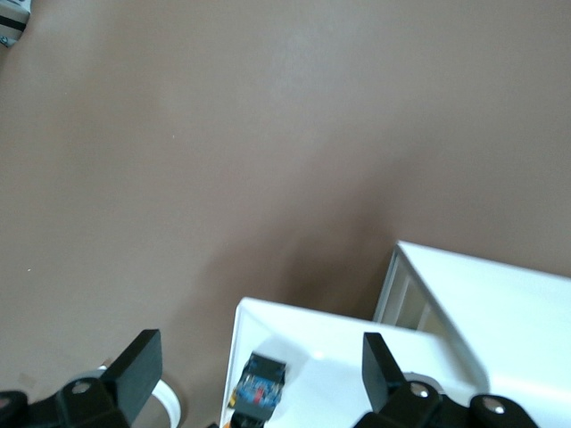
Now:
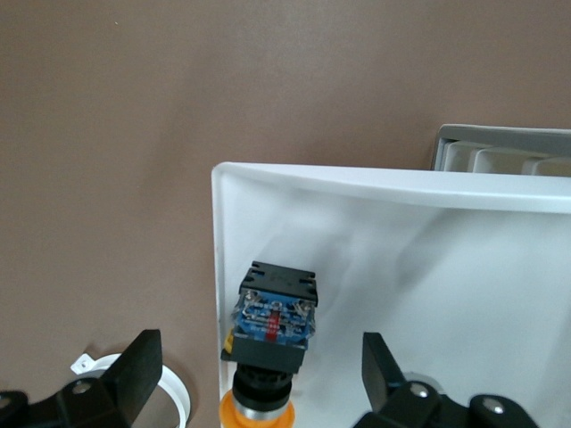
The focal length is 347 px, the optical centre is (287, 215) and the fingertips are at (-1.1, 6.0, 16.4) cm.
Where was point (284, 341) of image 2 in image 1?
[263, 404]
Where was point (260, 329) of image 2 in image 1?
[252, 395]
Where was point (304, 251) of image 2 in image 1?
[281, 349]
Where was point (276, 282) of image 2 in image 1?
[263, 371]
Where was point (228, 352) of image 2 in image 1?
[232, 405]
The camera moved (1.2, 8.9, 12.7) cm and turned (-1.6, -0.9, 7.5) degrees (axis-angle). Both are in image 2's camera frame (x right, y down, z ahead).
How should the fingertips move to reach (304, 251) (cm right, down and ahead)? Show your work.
Same point in image 1: (281, 349)
Lens distortion: small
Corrected for the turn = (281, 349) rotated by (1.6, 0.9, -7.5) degrees = (303, 337)
Parallax in y = 337 - 251 = 86 px
Pixels from centre = 337 - 215 = 122 px
Depth = (focal length * move down - pixels from centre * move ahead) / parallax = (347 * 8.9 - 122 * 12.7) / 86 = (3088.3 - 1549.4) / 86 = 1538.9 / 86 = 17.9 cm
Right of the camera = (x - centre x) * depth / focal length = (304 - 287) * 17.9 / 347 = 0.9 cm
Down from the camera = (y - centre y) * depth / focal length = (251 - 215) * 17.9 / 347 = 1.9 cm
From the fingertips = (right, down, depth) - fingertips = (0.9, 1.9, 17.9) - (-1.1, 6.0, 16.4) = (2.0, -4.1, 1.5) cm
Between the fingers? no
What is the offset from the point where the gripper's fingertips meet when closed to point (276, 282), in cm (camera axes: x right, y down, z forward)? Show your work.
Same point in image 1: (263, 371)
Lens distortion: small
Corrected for the turn = (263, 371) rotated by (1.6, 0.9, -7.5) degrees = (288, 361)
Parallax in y = 361 - 282 = 79 px
Pixels from centre = 361 - 215 = 146 px
Depth = (focal length * move down - pixels from centre * move ahead) / parallax = (347 * 8.9 - 146 * 12.7) / 79 = (3088.3 - 1854.2) / 79 = 1234.1 / 79 = 15.6 cm
Right of the camera = (x - centre x) * depth / focal length = (276 - 287) * 15.6 / 347 = -0.5 cm
Down from the camera = (y - centre y) * depth / focal length = (282 - 215) * 15.6 / 347 = 3.0 cm
From the fingertips = (right, down, depth) - fingertips = (-0.5, 3.0, 15.6) - (-1.1, 6.0, 16.4) = (0.6, -3.0, -0.8) cm
Between the fingers? no
